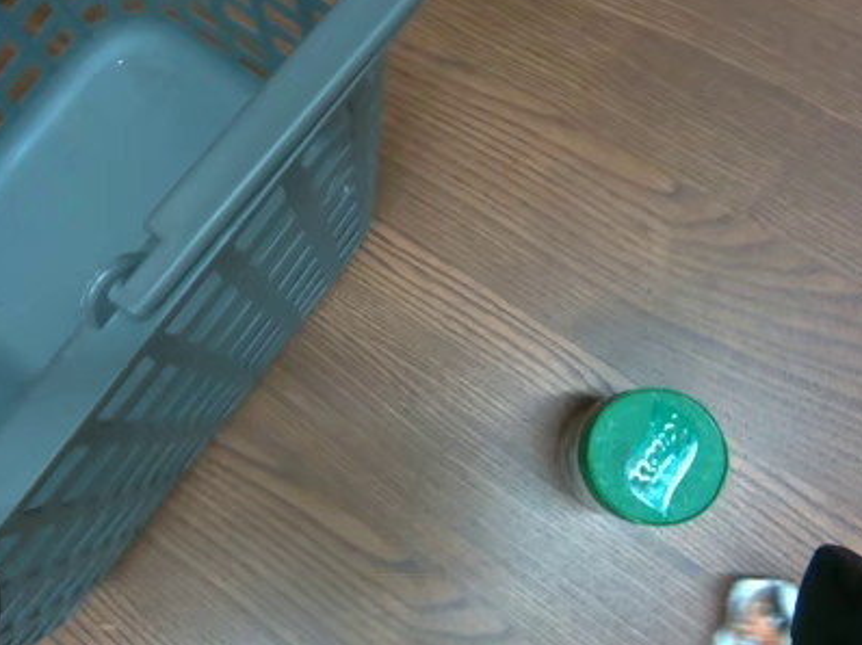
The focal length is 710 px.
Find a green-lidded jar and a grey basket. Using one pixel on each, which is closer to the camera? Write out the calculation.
Green-lidded jar: at (646, 459), depth ≈ 33.3 cm
Grey basket: at (27, 150), depth ≈ 44.5 cm
Comparison: 33.3 < 44.5
Answer: green-lidded jar
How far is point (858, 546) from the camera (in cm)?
39.5
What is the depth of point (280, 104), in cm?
19.7
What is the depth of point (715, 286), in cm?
42.8
